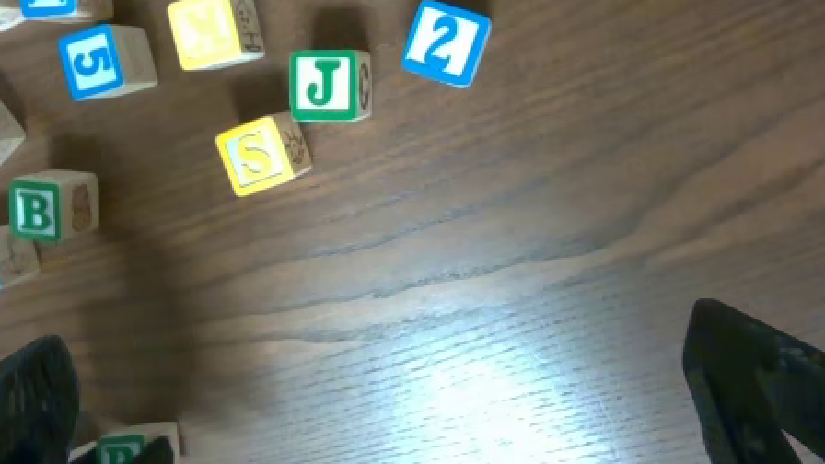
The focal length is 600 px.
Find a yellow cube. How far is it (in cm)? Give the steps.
Location: (262, 146)
Endpoints: (225, 167), (303, 139)
Apparent span = sqrt((303 - 225)^2 + (167 - 139)^2) = 83 px
Physical span: about 3.8 cm
Distance = focal length * physical span / apparent span = 600 * 3.8 / 83 = 27.5 cm
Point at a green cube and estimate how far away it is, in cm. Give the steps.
Location: (332, 96)
Endpoints: (330, 52), (330, 120)
Apparent span = 120 - 52 = 68 px
Physical span: about 2.9 cm
Distance = focal length * physical span / apparent span = 600 * 2.9 / 68 = 25.6 cm
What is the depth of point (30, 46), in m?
0.320
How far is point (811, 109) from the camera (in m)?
0.242
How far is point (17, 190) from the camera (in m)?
0.298
